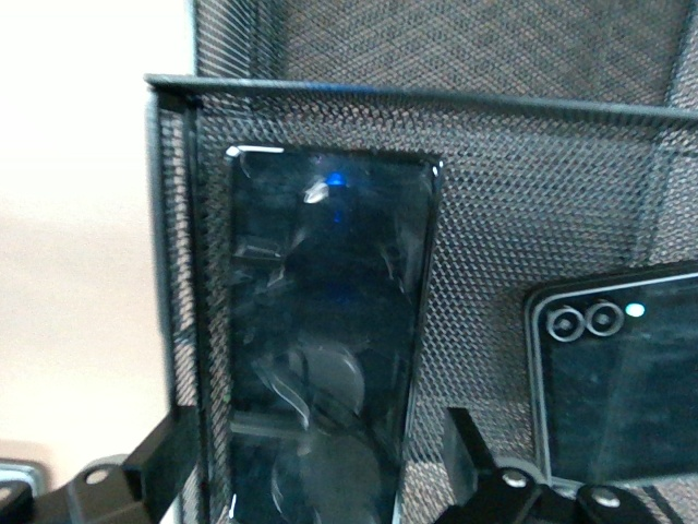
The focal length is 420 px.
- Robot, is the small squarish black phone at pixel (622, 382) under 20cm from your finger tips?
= Yes
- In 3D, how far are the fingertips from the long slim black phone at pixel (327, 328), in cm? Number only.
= 5.1
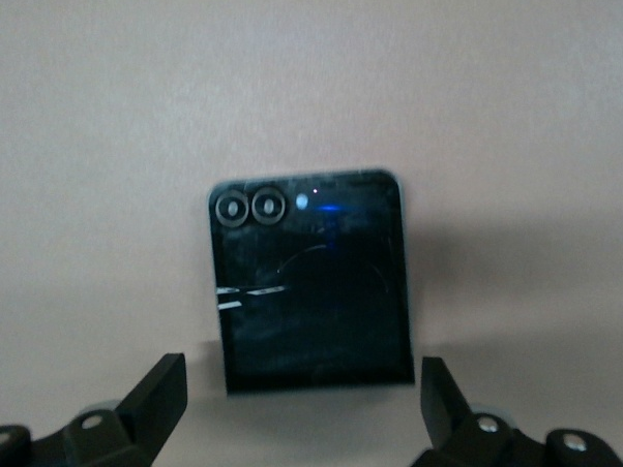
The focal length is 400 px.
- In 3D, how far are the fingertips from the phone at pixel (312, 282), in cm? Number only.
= 3.7
